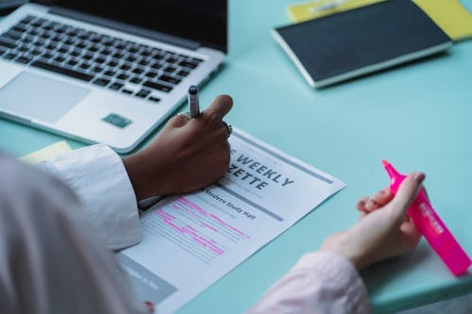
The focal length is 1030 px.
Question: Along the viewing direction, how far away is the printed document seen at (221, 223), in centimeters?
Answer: 118.2

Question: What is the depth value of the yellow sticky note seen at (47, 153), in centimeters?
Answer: 128.5

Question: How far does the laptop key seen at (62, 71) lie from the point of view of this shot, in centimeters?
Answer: 140.4

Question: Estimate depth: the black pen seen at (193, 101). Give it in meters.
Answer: 1.236

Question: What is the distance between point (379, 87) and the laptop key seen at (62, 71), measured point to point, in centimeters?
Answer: 42.7

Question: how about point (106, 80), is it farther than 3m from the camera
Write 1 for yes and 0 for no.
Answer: 0

